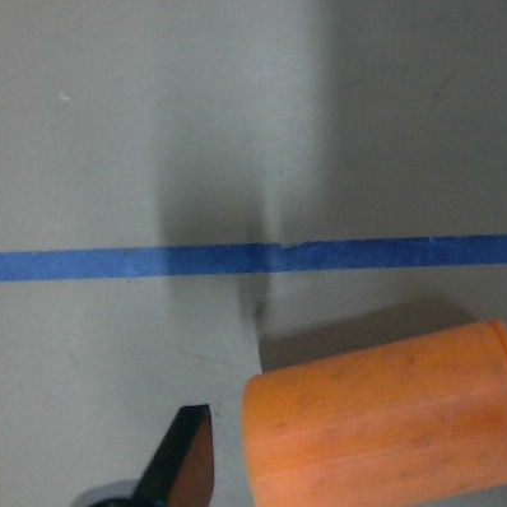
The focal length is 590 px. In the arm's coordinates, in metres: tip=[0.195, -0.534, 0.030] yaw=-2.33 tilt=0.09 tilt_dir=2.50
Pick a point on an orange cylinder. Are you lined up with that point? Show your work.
Orange cylinder: at (423, 418)
Where the gripper would land: (386, 415)
Offset right in the image ≈ 0.009 m
Offset up in the image ≈ 0.000 m
Image right, in the arm's axes = (cos(yaw), sin(yaw)) = (cos(-2.33), sin(-2.33)) = (-0.688, -0.725)
Image up, in the arm's axes = (-sin(yaw), cos(yaw)) = (0.725, -0.688)
Move = offset right · image right + offset up · image up = 0.009 · (-0.688, -0.725) + 0.000 · (0.725, -0.688) = (-0.006, -0.007) m
Goal = tip + move = (0.195, -0.534) + (-0.006, -0.007) = (0.189, -0.541) m
Distance to move = √((-0.006)² + (-0.007)²) = 0.009 m
Lined up (within 0.02 m)? 0.009 < 0.02, so yes
